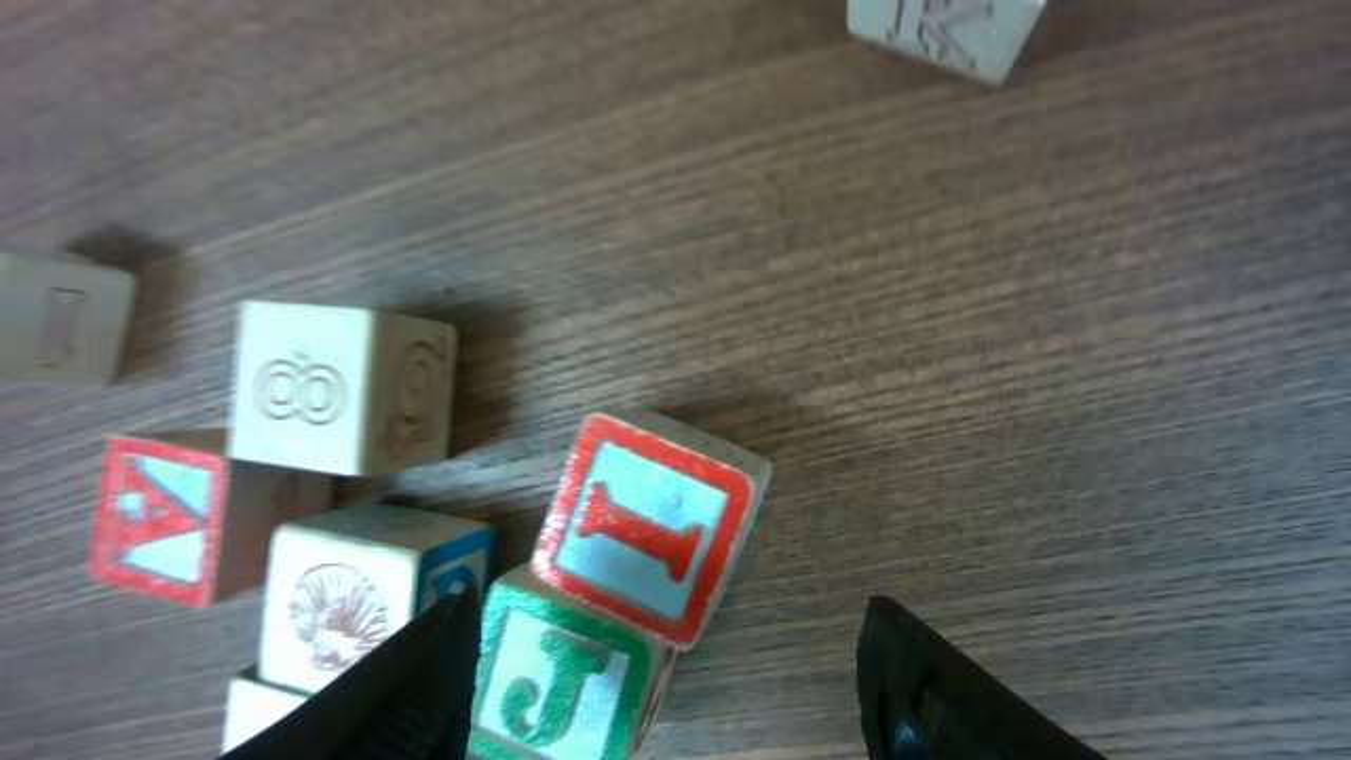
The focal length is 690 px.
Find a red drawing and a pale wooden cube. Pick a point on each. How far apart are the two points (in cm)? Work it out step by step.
Red drawing: pixel (606, 520), depth ≈ 11.1 cm
Pale wooden cube: pixel (345, 370), depth ≈ 12.4 cm
Gap in the image plane ≈ 5.5 cm
Depth gap = 12.4 - 11.1 = 1.3 cm
Straight-line distance = sqrt(gap in the image plane^2 + depth gap^2) = sqrt(5.5^2 + 1.3^2) = 5.7 cm
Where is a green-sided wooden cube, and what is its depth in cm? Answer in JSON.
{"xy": [575, 672], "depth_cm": 11.0}
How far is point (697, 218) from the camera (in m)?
0.142
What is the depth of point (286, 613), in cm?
12.6
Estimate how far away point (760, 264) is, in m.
0.139
